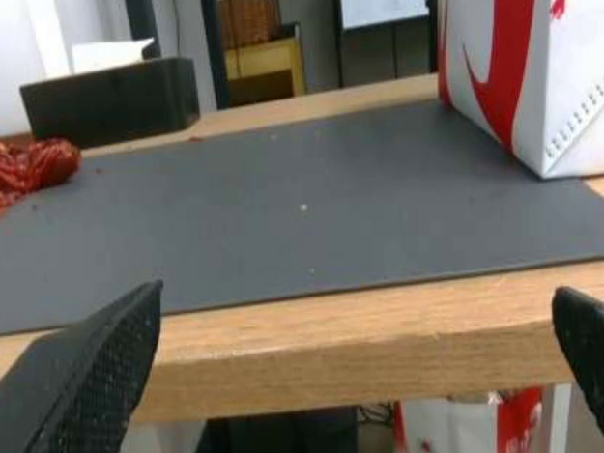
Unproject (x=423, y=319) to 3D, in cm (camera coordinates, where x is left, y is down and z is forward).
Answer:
(-4.6, 2.6, 17.5)

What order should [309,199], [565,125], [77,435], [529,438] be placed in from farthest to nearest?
[529,438]
[309,199]
[565,125]
[77,435]

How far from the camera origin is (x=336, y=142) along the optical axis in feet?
1.481

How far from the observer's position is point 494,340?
16.4 cm

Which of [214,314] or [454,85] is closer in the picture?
[214,314]

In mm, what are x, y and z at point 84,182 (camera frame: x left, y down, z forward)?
(222, -33, 490)

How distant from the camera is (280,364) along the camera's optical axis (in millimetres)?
176

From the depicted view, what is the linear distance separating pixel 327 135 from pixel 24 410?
423 millimetres

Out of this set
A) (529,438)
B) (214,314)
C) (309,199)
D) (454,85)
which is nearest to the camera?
(214,314)

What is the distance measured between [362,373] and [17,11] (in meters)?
0.870

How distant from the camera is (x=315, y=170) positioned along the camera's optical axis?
37.6cm

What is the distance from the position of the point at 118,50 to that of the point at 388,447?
0.970m

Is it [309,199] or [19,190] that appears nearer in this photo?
[309,199]

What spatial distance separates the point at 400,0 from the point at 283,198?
2325 mm

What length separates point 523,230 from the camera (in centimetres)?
22.0

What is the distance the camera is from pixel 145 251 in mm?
285

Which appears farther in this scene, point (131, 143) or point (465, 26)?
point (131, 143)

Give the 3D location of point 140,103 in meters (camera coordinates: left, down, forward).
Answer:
(0.233, -0.132, 0.699)

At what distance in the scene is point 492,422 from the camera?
0.870 metres

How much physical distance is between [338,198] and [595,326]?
0.216m

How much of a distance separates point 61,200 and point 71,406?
0.403m

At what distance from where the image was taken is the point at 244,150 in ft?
1.605

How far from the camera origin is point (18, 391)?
0.084 metres
